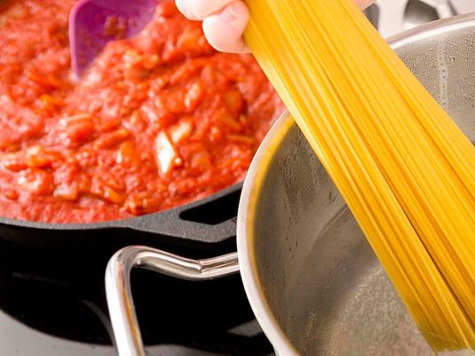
Guess how far the chopped onion at (164, 154) is from the lens.
A) 11 inches B) 2 inches C) 25 inches D) 5 inches
Answer:
C
